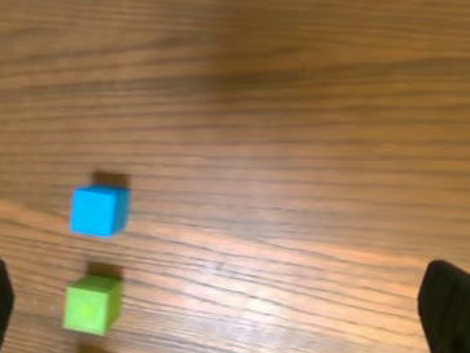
> Horizontal alignment with the blue cube located at (98, 209) requires moving which way, left or right? Format: JSON
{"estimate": "left"}
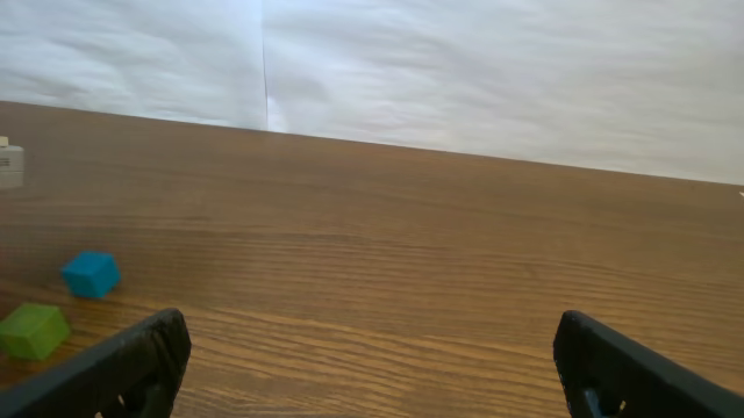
> Horizontal alignment with the blue cube requires moving which way, left or right? Format: JSON
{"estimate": "left"}
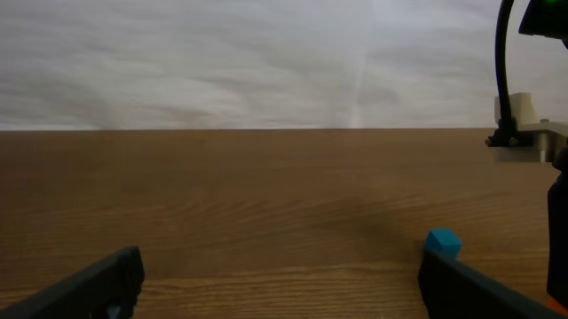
> Horizontal alignment with the blue cube located at (443, 243) requires moving which way, left or right? Format: JSON
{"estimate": "right"}
